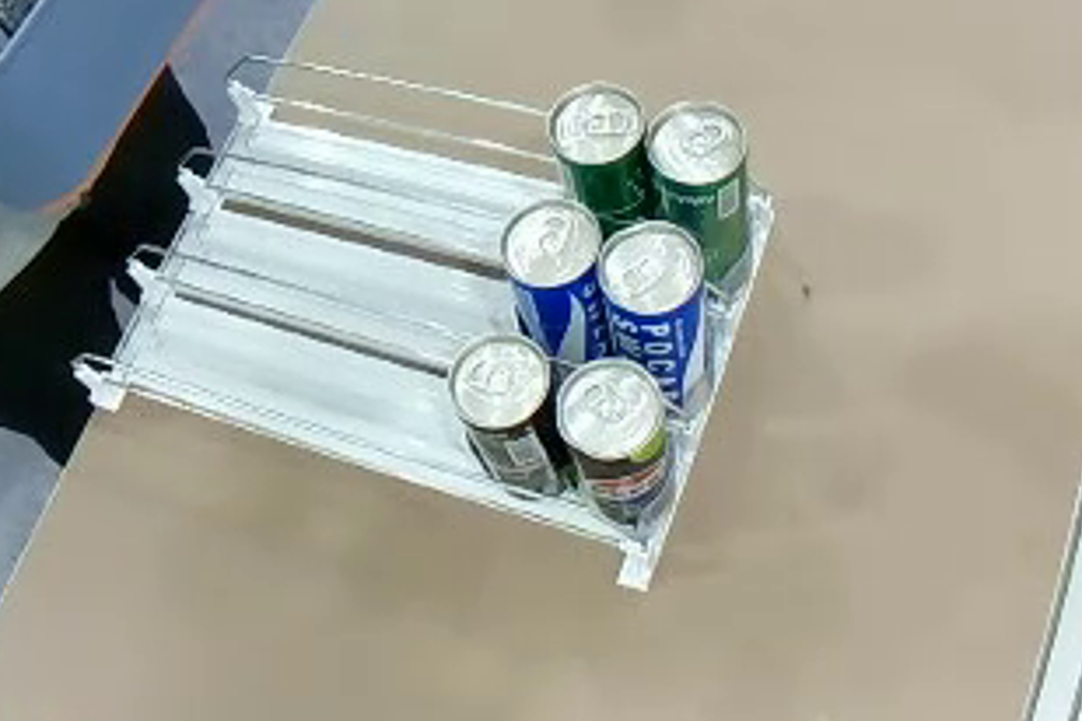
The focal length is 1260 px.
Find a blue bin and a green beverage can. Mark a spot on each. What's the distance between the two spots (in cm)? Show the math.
Blue bin: at (19, 131), depth ≈ 55.0 cm
Green beverage can: at (698, 148), depth ≈ 62.7 cm
Gap across the image ≈ 32.4 cm
Depth gap = 62.7 − 55.0 = 7.7 cm
Distance = √(gap across the image² + depth gap²) = √(32.4² + 7.7²) = 33.3 cm
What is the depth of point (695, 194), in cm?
62.5
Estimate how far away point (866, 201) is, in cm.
75.2
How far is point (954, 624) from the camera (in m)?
0.639
